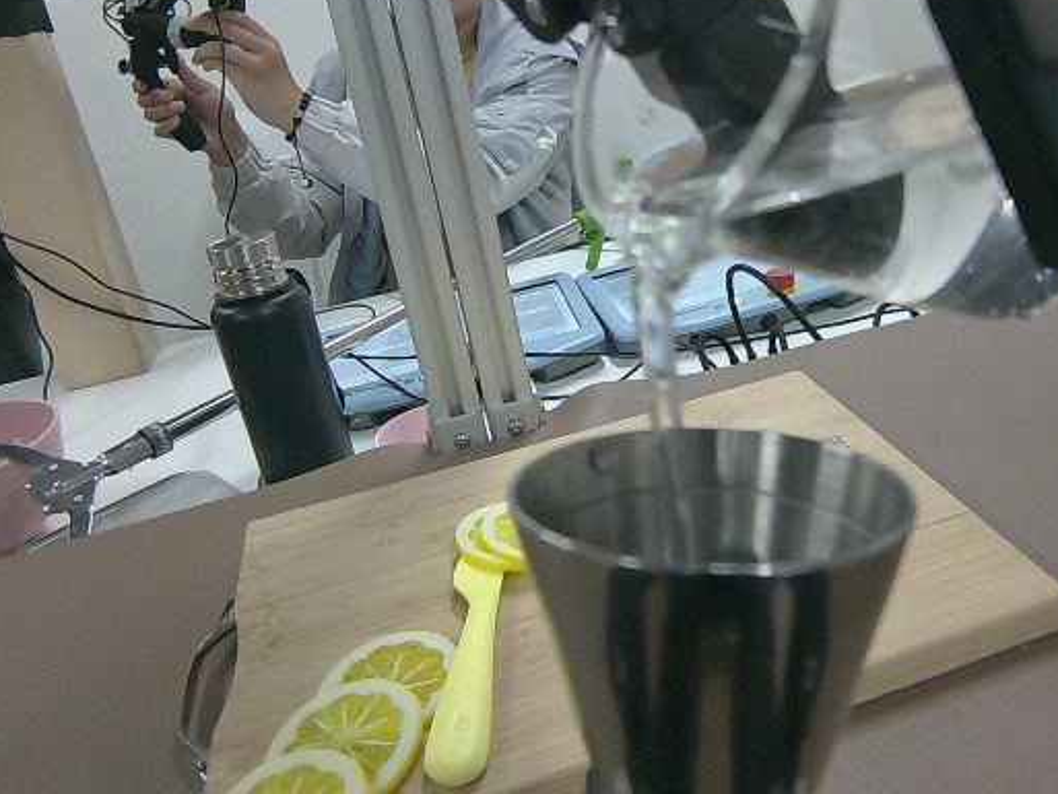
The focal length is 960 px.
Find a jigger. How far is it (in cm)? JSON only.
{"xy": [681, 514], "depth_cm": 15.2}
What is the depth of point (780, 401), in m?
0.552
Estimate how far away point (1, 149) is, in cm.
102.0
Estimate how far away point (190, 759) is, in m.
0.384
